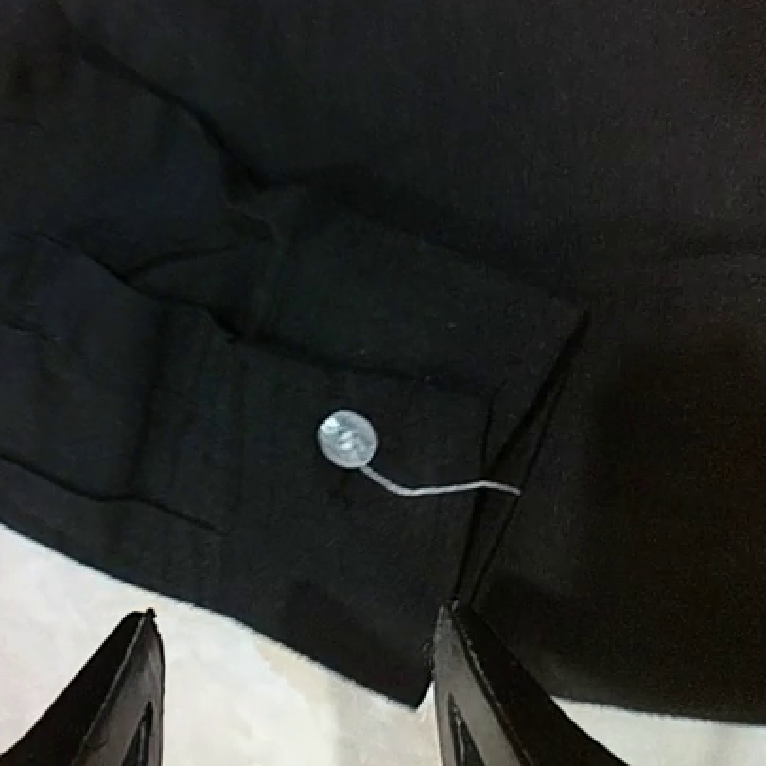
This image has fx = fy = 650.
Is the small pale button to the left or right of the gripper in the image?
right
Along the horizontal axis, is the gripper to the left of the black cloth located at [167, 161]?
No.
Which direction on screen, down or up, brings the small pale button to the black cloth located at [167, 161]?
up
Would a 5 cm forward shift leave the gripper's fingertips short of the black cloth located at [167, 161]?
Yes.
